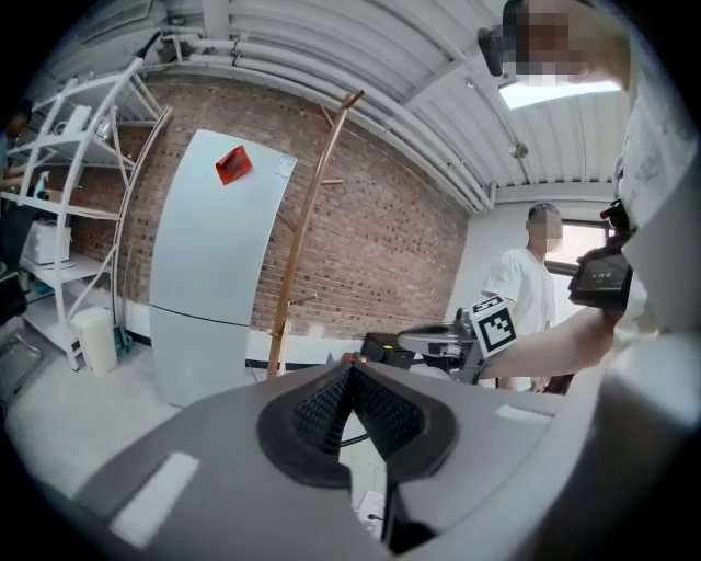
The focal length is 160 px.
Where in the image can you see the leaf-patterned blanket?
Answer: not in this picture
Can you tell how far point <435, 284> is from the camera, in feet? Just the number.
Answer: 7.1
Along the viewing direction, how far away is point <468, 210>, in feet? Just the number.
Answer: 7.3
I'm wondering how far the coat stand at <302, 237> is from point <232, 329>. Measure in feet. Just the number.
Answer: 1.9
